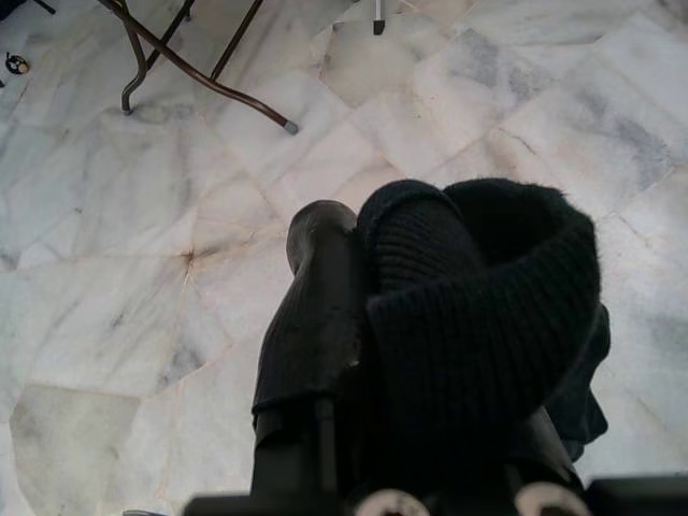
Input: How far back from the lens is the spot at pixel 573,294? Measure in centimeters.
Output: It's roughly 7.5 centimeters from the lens.
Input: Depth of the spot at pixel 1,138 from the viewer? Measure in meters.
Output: It's roughly 1.392 meters from the lens.
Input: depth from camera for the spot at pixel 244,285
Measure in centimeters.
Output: Roughly 87.0 centimeters.
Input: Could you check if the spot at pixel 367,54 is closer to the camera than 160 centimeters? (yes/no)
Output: yes
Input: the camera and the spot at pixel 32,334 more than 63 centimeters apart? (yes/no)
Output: yes
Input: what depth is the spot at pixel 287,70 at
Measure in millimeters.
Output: Estimated at 1076 millimeters.
